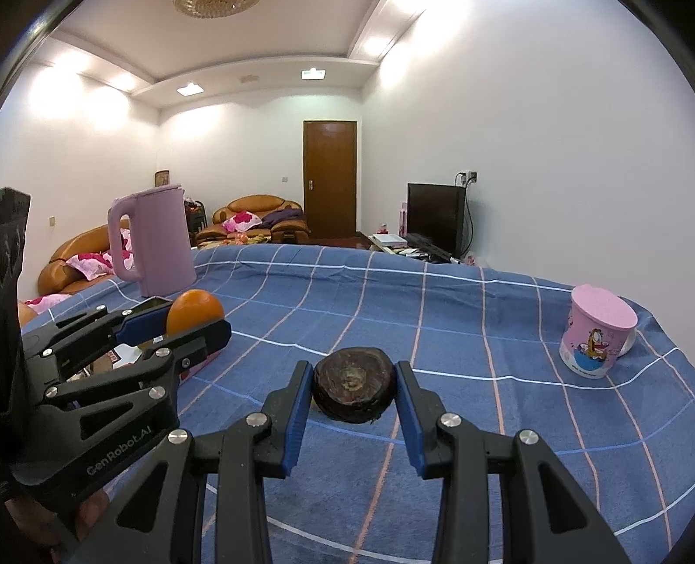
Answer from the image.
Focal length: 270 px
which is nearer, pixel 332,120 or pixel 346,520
Pixel 346,520
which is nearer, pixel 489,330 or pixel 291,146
Pixel 489,330
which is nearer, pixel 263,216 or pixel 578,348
Pixel 578,348
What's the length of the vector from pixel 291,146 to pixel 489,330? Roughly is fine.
444 centimeters
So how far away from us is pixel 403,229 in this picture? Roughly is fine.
242 centimeters
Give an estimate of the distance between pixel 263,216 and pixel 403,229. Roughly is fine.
221 centimeters
